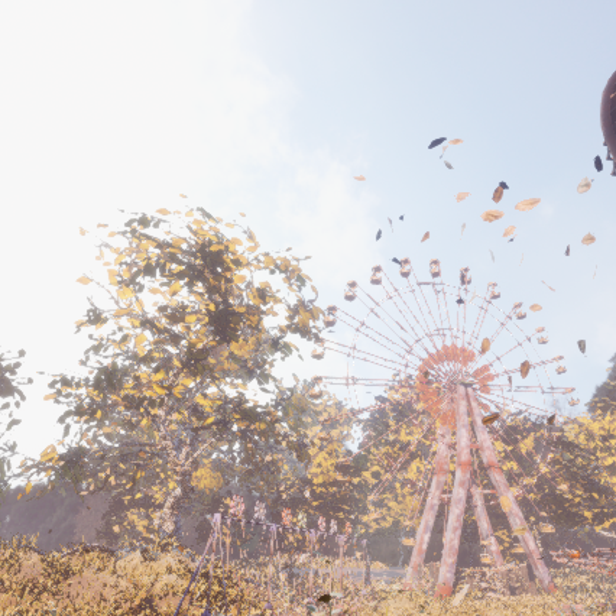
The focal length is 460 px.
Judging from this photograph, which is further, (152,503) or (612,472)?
(152,503)

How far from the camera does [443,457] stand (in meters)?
60.6

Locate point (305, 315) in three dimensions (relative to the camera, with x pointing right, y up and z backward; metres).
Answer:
(-0.01, -0.81, -33.71)

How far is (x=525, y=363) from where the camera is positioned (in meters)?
10.5

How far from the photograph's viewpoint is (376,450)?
68.3 metres

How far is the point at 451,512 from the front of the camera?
51.3m

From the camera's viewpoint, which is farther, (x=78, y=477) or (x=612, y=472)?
(x=612, y=472)

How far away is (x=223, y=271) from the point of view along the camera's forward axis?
32.7 metres

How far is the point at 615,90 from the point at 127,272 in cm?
3134

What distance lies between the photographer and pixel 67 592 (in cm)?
2897

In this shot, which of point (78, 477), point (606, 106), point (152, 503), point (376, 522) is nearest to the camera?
point (606, 106)

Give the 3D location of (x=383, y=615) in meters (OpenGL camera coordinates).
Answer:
(6.11, -24.77, -34.20)

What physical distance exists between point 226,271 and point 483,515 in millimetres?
50662

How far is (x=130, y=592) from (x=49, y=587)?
4.68 m

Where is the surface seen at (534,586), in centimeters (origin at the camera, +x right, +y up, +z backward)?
(2765, -3410, -5074)

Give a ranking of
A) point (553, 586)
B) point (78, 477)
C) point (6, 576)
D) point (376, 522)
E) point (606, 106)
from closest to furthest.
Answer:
point (606, 106), point (6, 576), point (78, 477), point (553, 586), point (376, 522)

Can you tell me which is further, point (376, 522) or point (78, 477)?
point (376, 522)

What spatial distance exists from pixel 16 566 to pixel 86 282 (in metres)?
19.9

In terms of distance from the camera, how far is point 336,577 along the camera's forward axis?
64.2m

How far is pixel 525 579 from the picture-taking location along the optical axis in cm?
5097

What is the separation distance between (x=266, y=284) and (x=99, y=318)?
13.9 meters

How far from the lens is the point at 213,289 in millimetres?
33713

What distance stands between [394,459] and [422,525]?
11117 millimetres
